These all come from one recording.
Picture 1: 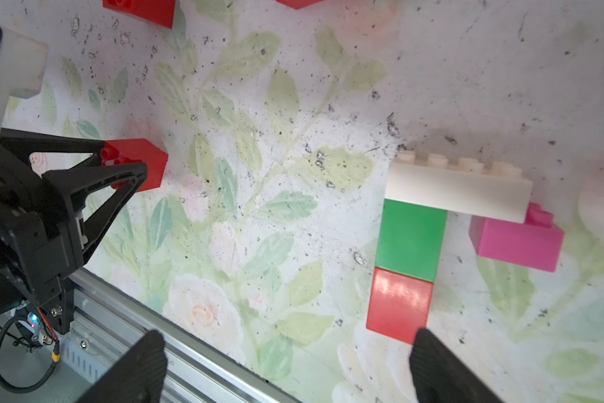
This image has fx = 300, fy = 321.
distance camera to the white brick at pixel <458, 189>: 147 mm.
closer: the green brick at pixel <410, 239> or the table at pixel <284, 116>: The green brick.
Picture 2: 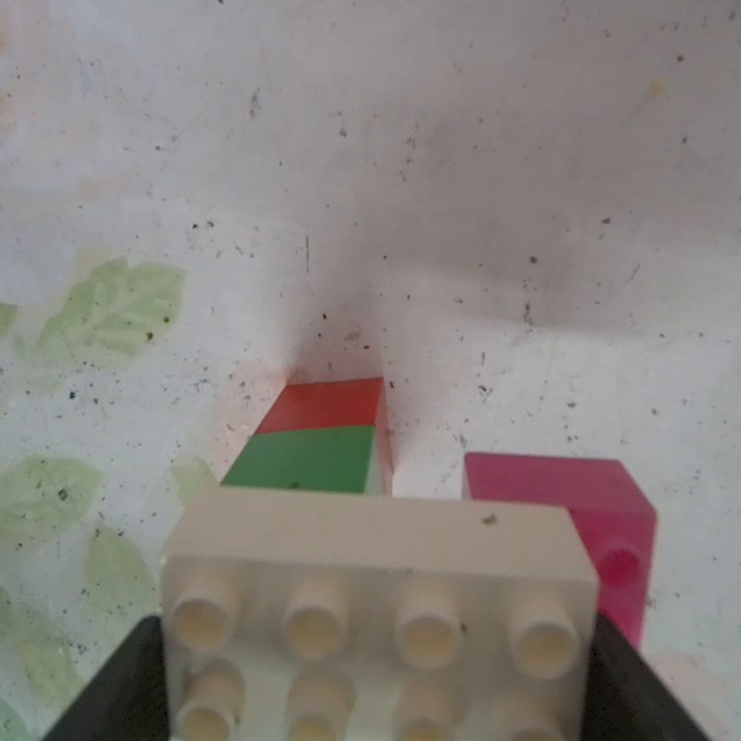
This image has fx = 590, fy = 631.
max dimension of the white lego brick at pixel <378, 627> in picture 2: 58 mm.
